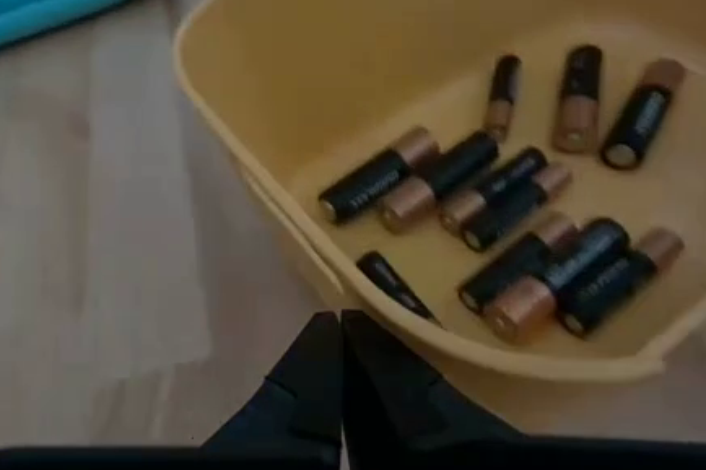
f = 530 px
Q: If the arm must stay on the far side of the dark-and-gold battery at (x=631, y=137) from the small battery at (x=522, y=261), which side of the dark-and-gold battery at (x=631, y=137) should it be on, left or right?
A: right
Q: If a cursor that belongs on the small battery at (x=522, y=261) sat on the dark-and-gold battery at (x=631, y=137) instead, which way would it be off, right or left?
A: right
